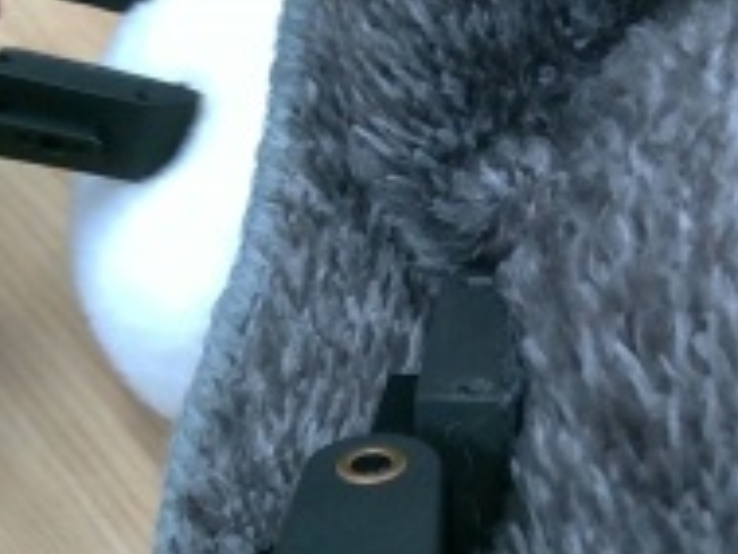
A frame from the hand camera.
Q: How much distance separates the camera from the white fur at (150, 263)?
A: Approximately 18.7 cm.
Q: How much distance separates the camera from the cloth at (630, 107)?
A: Approximately 8.1 cm.
Q: How much distance separates the camera from the surface at (95, 99)?
A: Approximately 18.4 cm.
Q: How much distance separates the camera from the surface at (290, 232)?
A: Approximately 11.2 cm.
Q: How much distance separates the camera from the surface at (415, 25)?
A: Approximately 9.2 cm.
Q: How much distance separates the camera from the surface at (337, 247)?
A: Approximately 10.8 cm.
